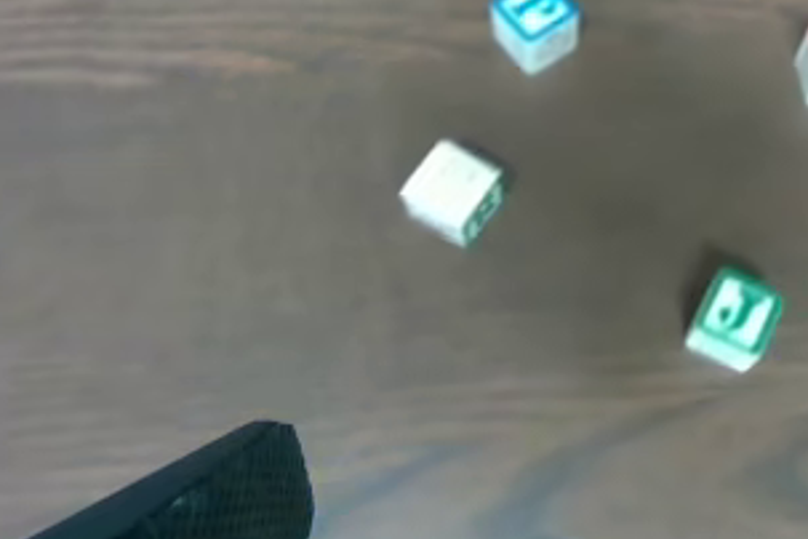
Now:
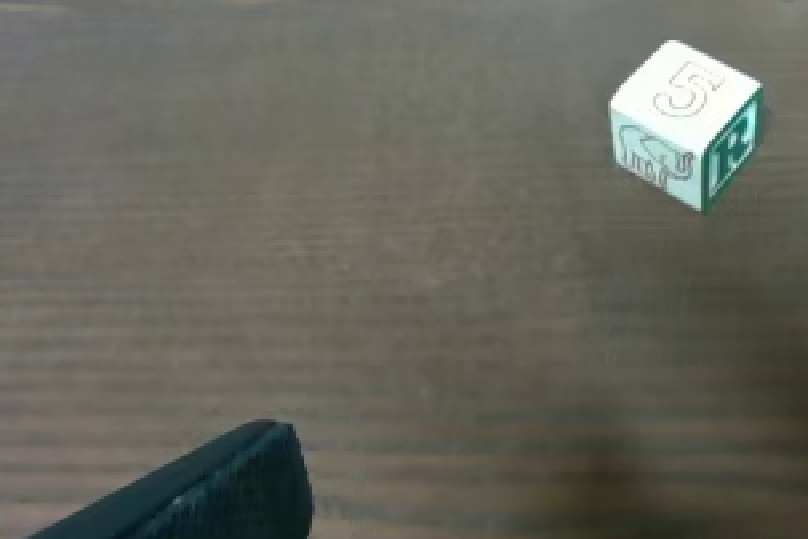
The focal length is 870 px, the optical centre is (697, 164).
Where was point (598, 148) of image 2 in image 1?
[397, 206]
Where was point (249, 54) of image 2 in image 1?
[130, 134]
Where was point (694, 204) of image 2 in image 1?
[460, 244]
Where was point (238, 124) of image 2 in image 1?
[134, 194]
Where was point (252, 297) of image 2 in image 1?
[170, 325]
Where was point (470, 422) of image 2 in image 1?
[327, 396]
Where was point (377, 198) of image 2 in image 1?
[247, 248]
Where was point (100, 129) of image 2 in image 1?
[25, 202]
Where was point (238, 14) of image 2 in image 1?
[113, 97]
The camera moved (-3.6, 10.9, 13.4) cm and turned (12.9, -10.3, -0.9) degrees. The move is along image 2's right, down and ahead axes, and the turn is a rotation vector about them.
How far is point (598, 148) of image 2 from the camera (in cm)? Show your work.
In image 1: (397, 206)
Lens distortion: small
With the camera's turn undone = (397, 206) rotated by (-12.9, 10.3, 0.9) degrees = (554, 398)
Shift in y = 398 - 148 = 250 px
Pixels from centre = 398 - 164 = 234 px
Depth = (focal length * move down - pixels from centre * move ahead) / shift = (870 * 10.9 - 234 * 13.4) / 250 = (9483 - 3135.6) / 250 = 6347.4 / 250 = 25.4 cm
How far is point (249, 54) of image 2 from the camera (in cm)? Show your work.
In image 1: (130, 134)
Lens distortion: small
With the camera's turn undone = (130, 134) rotated by (-12.9, 10.3, 0.9) degrees = (324, 319)
Shift in y = 319 - 54 = 265 px
Pixels from centre = 319 - 164 = 155 px
Depth = (focal length * move down - pixels from centre * move ahead) / shift = (870 * 10.9 - 155 * 13.4) / 265 = (9483 - 2077) / 265 = 7406 / 265 = 27.9 cm
